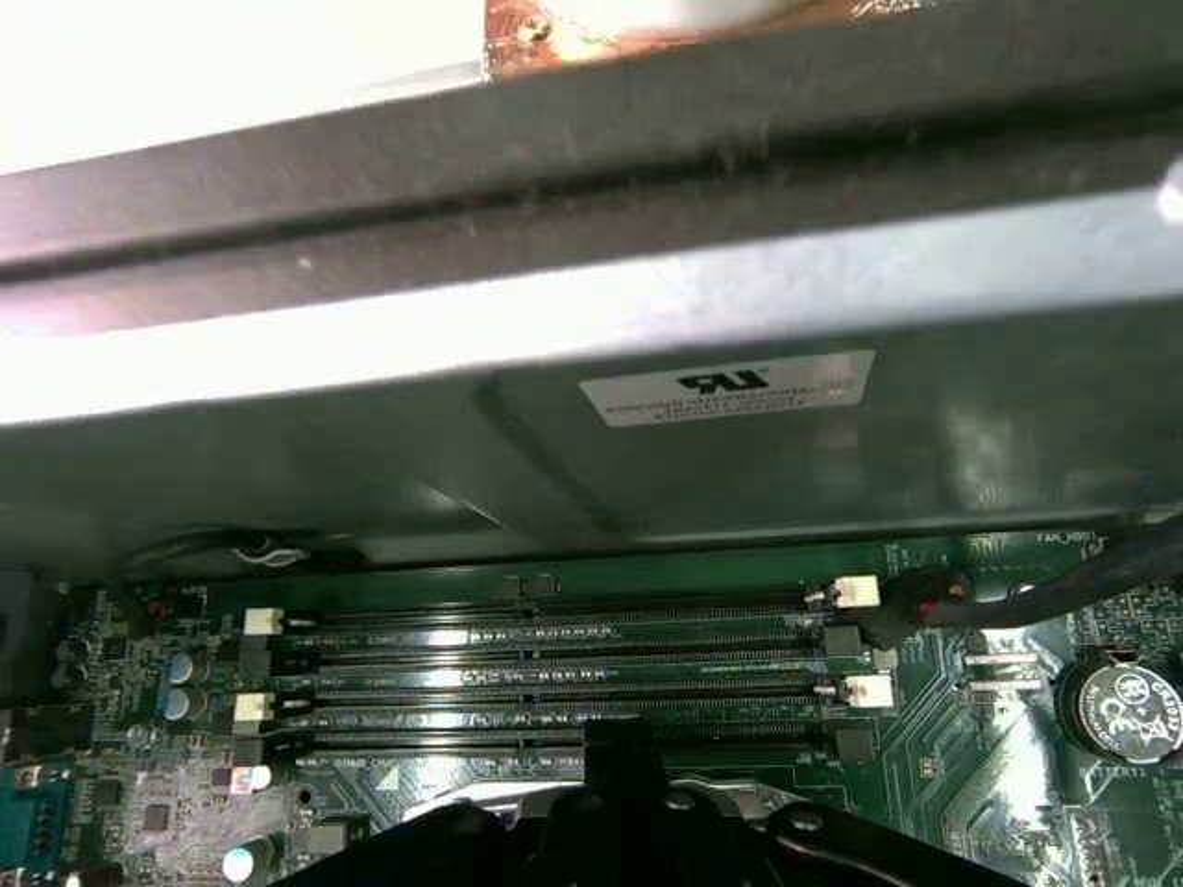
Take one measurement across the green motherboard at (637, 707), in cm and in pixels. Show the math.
Physical size ~ 25.0 cm
Edge pixels: (56, 707), (1056, 707)
Size in pixels = 1056 - 56 = 1000 px
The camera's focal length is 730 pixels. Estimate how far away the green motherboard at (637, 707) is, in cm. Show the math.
Depth = focal length * physical size / size in pixels = 730 * 25.0 / 1000 = 18.2 cm
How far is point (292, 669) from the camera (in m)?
0.18
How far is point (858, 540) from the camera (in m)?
0.18
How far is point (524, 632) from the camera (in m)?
0.18
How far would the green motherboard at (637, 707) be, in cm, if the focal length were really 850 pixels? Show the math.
Depth = focal length * physical size / size in pixels = 850 * 25.0 / 1000 = 21.2 cm
